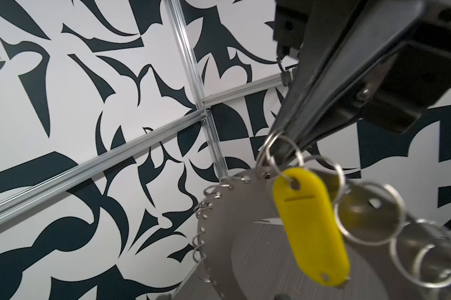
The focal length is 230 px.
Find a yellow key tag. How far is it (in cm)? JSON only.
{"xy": [303, 203], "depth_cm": 9.1}
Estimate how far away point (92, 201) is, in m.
0.539
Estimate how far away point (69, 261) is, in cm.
49.6
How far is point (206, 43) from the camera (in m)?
0.746
